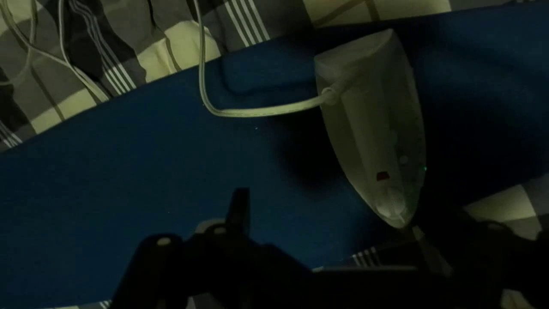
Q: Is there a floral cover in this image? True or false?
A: false
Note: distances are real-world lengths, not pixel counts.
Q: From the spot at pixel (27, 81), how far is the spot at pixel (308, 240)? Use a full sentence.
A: In the real scene, the spot at pixel (27, 81) and the spot at pixel (308, 240) are separated by 563 millimetres, point to point.
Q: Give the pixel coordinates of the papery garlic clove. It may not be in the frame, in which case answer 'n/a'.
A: n/a
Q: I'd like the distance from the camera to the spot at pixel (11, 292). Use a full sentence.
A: The camera sees the spot at pixel (11, 292) at a depth of 672 millimetres.
